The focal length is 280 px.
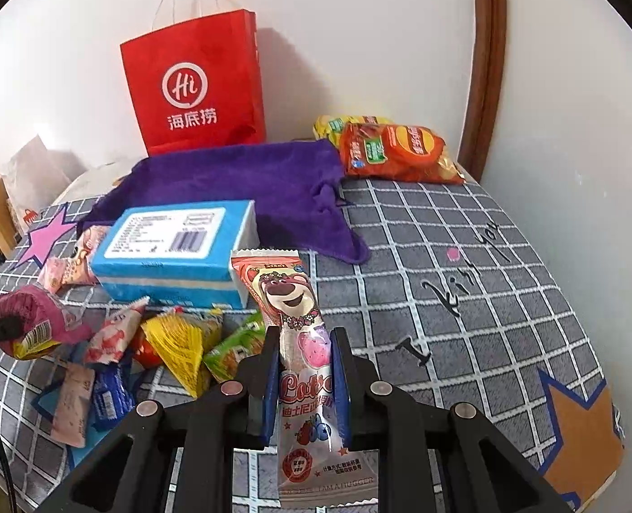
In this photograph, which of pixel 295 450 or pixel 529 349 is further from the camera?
pixel 529 349

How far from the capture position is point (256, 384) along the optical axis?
76 mm

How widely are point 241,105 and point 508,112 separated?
532 mm

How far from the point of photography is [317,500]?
6.8 cm

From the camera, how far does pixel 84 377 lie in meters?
0.15

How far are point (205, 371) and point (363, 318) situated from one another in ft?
0.43

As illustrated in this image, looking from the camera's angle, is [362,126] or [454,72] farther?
[454,72]

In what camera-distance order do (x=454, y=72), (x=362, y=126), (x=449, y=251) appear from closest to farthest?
(x=449, y=251)
(x=362, y=126)
(x=454, y=72)

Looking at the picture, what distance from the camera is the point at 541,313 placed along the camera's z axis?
21.5cm

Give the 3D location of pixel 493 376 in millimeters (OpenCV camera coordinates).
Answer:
(145, 95, 176)

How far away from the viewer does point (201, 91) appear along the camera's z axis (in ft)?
1.21

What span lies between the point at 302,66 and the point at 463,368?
557 mm

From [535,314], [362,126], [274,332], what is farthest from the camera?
[362,126]

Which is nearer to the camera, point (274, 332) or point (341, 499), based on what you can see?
point (341, 499)

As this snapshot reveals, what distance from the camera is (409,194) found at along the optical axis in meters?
0.37

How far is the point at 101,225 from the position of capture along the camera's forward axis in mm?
273

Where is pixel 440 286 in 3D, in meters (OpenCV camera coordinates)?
(0.120, 0.028, 0.248)

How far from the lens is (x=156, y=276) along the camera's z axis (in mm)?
206

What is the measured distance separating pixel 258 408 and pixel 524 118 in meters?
0.62

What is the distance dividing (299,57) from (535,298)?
55.3 centimetres

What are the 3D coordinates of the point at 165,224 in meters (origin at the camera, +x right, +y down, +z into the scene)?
(-0.139, -0.030, 0.229)

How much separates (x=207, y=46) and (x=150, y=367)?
1.448 feet

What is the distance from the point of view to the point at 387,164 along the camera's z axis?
38.0 cm
